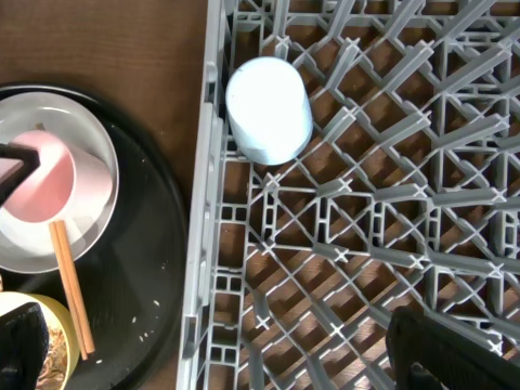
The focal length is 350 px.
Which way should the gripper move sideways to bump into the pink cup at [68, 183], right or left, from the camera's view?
Left.
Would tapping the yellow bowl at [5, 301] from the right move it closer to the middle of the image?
No.
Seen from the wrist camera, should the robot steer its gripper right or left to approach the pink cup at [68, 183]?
Left.
